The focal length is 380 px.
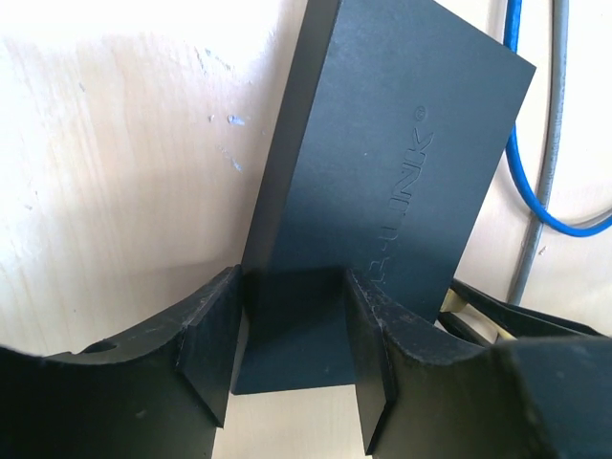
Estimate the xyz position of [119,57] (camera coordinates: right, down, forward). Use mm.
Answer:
(-58, -54, 112)

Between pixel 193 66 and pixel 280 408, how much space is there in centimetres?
16.6

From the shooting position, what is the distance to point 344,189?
13.8 cm

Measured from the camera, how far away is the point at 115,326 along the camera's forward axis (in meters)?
0.141

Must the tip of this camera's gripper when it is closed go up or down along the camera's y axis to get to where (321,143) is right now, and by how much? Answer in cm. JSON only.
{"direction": "up", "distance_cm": 4.7}

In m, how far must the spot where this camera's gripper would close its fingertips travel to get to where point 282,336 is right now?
0.025

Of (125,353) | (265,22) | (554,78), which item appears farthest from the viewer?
(554,78)

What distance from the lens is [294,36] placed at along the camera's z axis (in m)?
0.133

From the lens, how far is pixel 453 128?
0.149 m

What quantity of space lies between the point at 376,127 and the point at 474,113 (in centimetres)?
4.7

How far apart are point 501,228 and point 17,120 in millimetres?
236

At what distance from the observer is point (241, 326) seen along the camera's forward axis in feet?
0.487

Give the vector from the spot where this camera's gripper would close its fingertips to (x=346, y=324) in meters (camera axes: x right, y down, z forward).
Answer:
(0.022, 0.021, 0.007)

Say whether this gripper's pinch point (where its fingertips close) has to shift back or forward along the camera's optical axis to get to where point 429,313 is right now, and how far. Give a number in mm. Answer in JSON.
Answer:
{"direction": "forward", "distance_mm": 34}

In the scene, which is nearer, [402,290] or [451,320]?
[402,290]

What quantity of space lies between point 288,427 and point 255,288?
10.6cm

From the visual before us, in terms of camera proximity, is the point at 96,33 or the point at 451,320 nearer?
the point at 96,33

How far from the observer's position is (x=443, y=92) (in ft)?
0.463

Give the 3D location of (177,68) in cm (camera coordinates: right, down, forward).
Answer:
(-4.3, -5.4, 12.0)

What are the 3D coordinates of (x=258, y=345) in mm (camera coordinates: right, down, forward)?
(-20, 43, 146)

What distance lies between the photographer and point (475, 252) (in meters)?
0.224

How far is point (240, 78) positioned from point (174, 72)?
0.022m

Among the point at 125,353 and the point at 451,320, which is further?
the point at 451,320

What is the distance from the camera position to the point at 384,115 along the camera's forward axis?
0.441 feet

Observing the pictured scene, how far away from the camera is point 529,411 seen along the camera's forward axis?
33mm

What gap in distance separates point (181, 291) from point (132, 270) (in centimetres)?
2.1

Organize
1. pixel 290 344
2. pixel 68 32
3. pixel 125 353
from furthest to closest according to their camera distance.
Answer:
pixel 290 344 → pixel 68 32 → pixel 125 353
